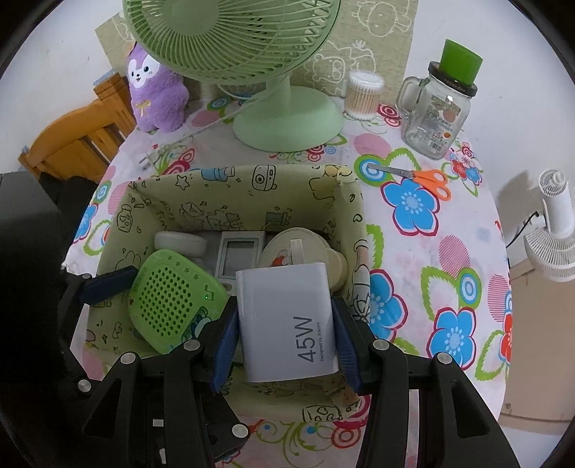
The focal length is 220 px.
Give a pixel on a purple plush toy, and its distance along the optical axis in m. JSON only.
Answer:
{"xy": [155, 90], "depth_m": 0.254}

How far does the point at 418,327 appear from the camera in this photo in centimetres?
18.5

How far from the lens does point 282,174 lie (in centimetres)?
14.5

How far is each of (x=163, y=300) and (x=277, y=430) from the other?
0.161m

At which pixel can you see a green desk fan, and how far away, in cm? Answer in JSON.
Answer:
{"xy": [288, 119], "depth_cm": 28.0}

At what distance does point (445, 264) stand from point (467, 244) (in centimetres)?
5.4

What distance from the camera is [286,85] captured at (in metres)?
0.246

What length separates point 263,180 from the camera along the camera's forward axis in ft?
0.491

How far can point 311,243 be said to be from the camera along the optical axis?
15.3 centimetres

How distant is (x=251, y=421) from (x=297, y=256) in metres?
0.172

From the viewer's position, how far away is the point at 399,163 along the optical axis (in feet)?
0.869

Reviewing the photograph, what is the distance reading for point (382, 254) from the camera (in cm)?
21.8

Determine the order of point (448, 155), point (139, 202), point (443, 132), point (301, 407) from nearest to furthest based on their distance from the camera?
point (301, 407)
point (139, 202)
point (443, 132)
point (448, 155)

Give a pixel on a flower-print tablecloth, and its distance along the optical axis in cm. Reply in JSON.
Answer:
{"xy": [431, 252], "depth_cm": 21.4}

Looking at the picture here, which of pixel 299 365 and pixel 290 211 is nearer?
pixel 299 365

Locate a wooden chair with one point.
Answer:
(72, 144)

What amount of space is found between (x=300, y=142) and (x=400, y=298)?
23.2 centimetres

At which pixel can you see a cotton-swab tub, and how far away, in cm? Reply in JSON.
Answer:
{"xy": [363, 95], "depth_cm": 26.3}

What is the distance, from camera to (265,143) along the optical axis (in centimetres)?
28.3

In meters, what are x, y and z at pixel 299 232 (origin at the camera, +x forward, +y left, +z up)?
(0.164, -0.010, 0.010)

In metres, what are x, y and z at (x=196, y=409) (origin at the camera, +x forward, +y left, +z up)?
(0.046, 0.025, -0.046)

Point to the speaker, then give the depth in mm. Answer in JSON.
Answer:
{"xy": [173, 299], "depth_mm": 140}

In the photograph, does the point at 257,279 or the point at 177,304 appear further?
the point at 177,304
